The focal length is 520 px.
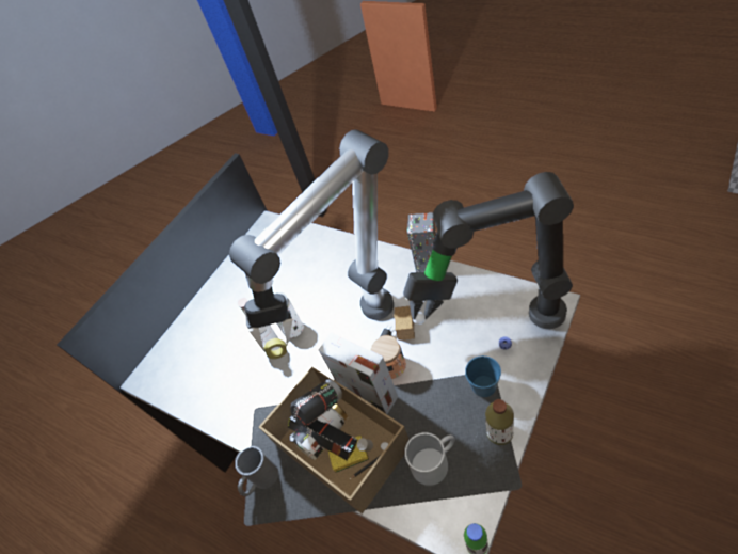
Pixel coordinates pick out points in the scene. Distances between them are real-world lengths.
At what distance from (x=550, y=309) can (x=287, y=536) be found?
1.341m

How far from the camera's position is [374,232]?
4.363 feet

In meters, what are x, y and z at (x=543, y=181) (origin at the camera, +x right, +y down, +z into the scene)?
(0.362, -0.197, 1.069)

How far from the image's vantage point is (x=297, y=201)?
1147 mm

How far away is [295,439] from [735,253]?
7.147 ft

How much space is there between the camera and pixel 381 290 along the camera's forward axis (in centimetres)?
149.2

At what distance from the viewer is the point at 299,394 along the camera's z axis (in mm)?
1345

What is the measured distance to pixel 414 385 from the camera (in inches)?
54.43

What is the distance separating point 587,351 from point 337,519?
4.023ft

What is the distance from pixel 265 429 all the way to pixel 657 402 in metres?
1.547

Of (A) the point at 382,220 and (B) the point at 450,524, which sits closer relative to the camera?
(B) the point at 450,524

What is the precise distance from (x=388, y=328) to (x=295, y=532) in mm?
995

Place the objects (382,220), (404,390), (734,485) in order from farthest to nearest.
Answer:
(382,220)
(734,485)
(404,390)

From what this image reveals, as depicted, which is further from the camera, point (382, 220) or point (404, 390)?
point (382, 220)

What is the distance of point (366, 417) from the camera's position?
135.1 centimetres

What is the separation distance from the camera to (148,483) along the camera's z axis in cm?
221.4

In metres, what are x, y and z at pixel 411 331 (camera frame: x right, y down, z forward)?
(0.118, 0.152, 1.443)

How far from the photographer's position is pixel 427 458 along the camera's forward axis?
4.105ft

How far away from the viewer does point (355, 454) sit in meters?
1.269

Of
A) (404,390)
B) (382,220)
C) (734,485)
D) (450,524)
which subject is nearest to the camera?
(450,524)

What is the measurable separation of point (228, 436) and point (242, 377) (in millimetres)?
176

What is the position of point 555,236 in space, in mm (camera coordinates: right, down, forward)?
(413, -90, 1141)

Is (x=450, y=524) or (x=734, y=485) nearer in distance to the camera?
(x=450, y=524)
